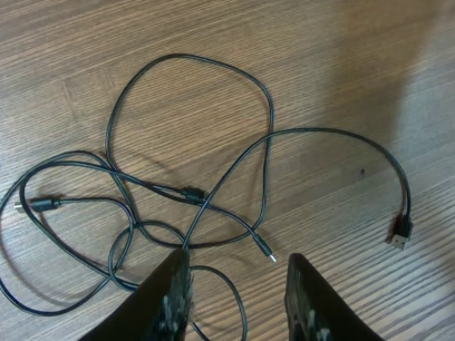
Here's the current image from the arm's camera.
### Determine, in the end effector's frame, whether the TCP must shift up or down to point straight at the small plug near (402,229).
down

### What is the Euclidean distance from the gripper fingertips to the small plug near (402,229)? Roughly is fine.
32 centimetres

